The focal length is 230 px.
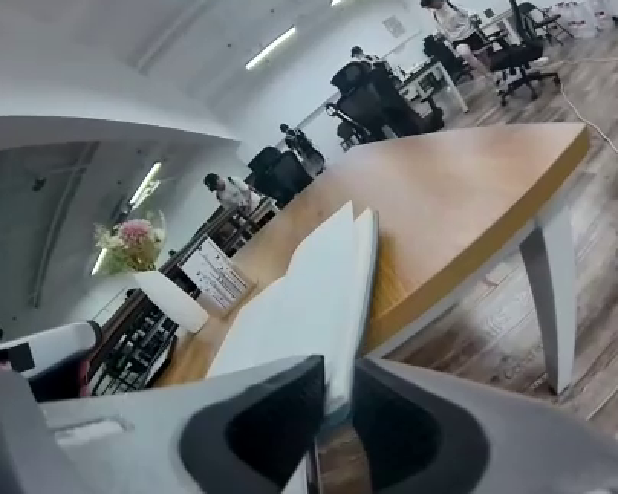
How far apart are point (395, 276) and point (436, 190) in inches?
4.67

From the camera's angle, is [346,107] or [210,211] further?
[210,211]

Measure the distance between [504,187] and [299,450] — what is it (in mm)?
224

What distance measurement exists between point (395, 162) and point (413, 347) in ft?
2.844

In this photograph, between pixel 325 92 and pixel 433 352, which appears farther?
pixel 325 92

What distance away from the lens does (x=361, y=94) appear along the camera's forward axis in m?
1.429

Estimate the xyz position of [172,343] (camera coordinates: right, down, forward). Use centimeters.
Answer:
(-43.5, 30.0, 65.7)

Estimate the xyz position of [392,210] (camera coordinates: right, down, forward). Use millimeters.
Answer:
(102, -45, 269)

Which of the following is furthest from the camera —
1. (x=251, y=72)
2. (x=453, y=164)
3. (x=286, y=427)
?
(x=251, y=72)

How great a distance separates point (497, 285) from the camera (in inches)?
31.02

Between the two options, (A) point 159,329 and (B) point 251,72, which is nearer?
(A) point 159,329

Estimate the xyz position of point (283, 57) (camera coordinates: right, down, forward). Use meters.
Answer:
(-0.664, -4.238, 4.352)

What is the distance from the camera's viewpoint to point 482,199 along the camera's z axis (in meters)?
0.160

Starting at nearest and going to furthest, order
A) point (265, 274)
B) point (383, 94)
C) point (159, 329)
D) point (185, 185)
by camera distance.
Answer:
point (265, 274) → point (383, 94) → point (159, 329) → point (185, 185)

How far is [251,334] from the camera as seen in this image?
26.9 centimetres

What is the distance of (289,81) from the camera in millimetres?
4612

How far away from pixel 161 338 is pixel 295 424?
14.416 feet

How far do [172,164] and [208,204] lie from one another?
4.249ft

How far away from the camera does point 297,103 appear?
4.824m

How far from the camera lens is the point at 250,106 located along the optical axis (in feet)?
15.607

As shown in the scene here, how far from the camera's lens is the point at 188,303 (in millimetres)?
539

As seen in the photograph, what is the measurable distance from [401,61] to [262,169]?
5006mm

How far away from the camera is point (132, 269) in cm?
48.6
